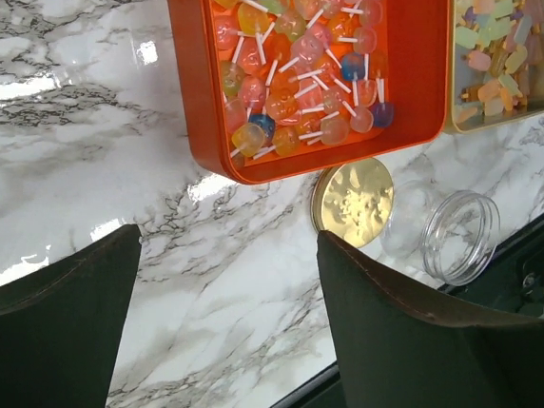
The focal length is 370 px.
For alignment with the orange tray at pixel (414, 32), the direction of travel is right.
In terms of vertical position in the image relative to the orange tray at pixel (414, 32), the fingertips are further down.
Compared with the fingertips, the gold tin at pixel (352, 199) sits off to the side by 10.0 cm right.
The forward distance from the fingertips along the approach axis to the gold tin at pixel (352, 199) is 11.6 cm.
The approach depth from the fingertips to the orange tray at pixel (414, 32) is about 19.5 cm.
